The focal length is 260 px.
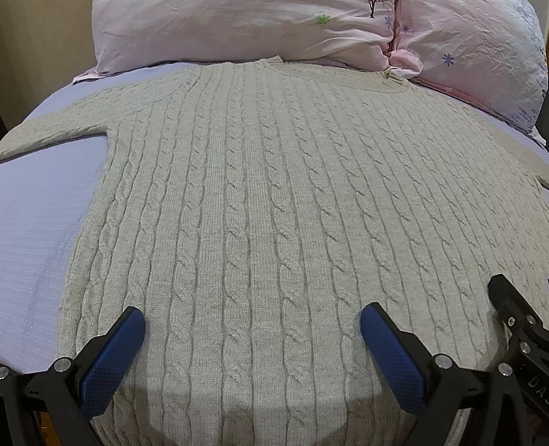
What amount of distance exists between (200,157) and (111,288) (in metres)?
0.10

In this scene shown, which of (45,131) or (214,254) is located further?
(45,131)

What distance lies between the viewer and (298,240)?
12.9 centimetres

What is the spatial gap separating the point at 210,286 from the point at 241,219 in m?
0.04

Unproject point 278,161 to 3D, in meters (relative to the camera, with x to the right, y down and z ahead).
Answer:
(0.003, -0.041, 0.167)

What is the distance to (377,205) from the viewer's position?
0.484ft

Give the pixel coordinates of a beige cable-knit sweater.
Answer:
(275, 223)

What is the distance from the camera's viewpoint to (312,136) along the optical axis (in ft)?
0.62

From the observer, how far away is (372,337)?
9.2cm

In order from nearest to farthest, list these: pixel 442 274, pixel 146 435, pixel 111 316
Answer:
pixel 146 435 < pixel 111 316 < pixel 442 274

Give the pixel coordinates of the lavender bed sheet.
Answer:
(10, 240)

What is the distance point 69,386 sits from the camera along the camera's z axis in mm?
44

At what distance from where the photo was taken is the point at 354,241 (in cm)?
13.0

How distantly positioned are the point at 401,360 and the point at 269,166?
0.435 ft

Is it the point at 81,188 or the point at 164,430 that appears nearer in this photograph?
the point at 164,430

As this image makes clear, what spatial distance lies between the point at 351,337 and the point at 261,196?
89 millimetres

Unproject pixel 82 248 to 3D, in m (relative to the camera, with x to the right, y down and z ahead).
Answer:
(-0.106, 0.013, 0.114)

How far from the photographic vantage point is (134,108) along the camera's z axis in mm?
223

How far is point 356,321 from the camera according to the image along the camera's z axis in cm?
10.3
